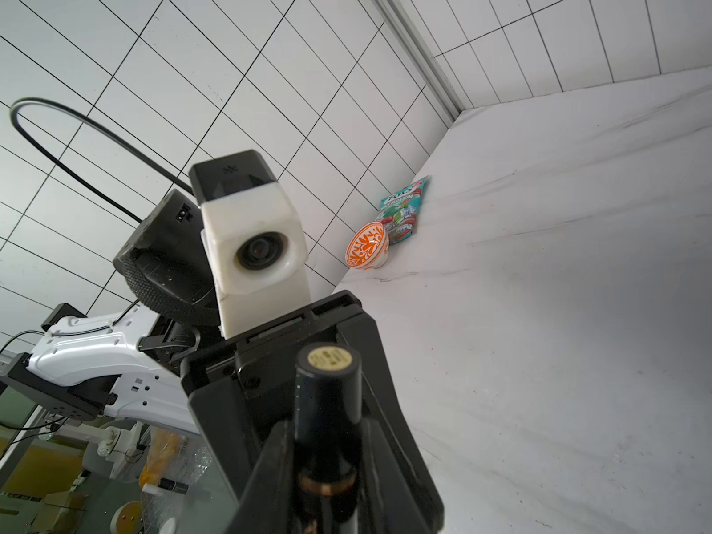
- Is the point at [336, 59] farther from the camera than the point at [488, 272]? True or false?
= true
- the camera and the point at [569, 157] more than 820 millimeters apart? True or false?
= false
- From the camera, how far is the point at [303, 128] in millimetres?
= 665
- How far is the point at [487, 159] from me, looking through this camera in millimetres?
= 632
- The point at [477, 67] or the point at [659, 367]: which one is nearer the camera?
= point at [659, 367]
